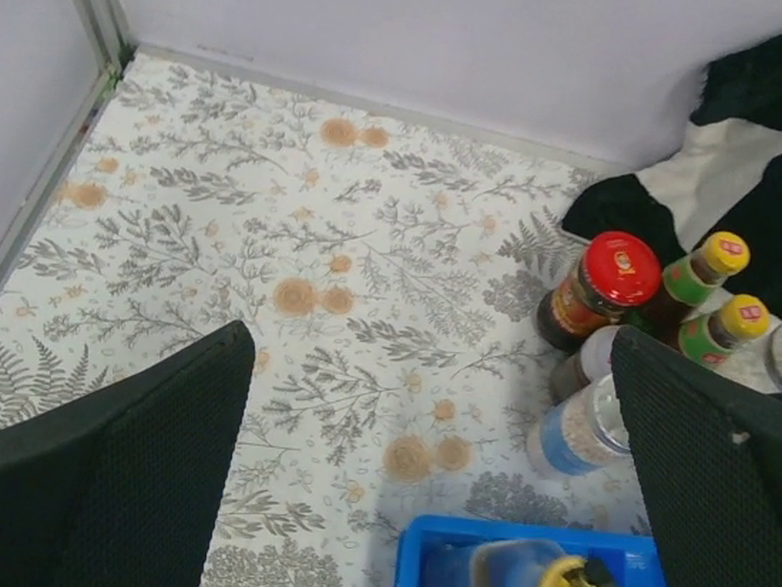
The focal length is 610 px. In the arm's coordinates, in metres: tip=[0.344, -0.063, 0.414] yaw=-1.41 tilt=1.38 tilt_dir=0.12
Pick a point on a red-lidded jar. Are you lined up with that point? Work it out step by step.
Red-lidded jar: at (614, 278)
Where the gripper would land if it went straight down: (338, 513)
Offset right in the picture ≈ 0.200 m
Offset up in the picture ≈ 0.168 m
Picture right, in the arm's axes = (cos(yaw), sin(yaw)) = (cos(-1.41), sin(-1.41)) = (0.160, -0.987)
Picture up, in the arm's axes = (-sin(yaw), cos(yaw)) = (0.987, 0.160)
Move = offset right * picture right + offset up * picture up = 0.200 * (0.160, -0.987) + 0.168 * (0.987, 0.160) = (0.198, -0.171) m
Goal = tip + move = (0.344, -0.063) + (0.198, -0.171) = (0.542, -0.234) m
Distance to move = sqrt(0.198^2 + (-0.171)^2) = 0.262 m
Lined up (within 0.02 m)? 0.262 >= 0.02, so no
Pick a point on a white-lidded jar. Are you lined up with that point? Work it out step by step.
White-lidded jar: at (576, 445)
Where the gripper would land if it went straight down: (338, 513)
Offset right in the picture ≈ 0.168 m
Offset up in the picture ≈ 0.042 m
Picture right, in the arm's axes = (cos(yaw), sin(yaw)) = (cos(-1.41), sin(-1.41)) = (0.160, -0.987)
Picture up, in the arm's axes = (-sin(yaw), cos(yaw)) = (0.987, 0.160)
Move = offset right * picture right + offset up * picture up = 0.168 * (0.160, -0.987) + 0.042 * (0.987, 0.160) = (0.068, -0.159) m
Goal = tip + move = (0.344, -0.063) + (0.068, -0.159) = (0.412, -0.222) m
Distance to move = sqrt(0.068^2 + (-0.159)^2) = 0.173 m
Lined up (within 0.02 m)? 0.173 >= 0.02, so no
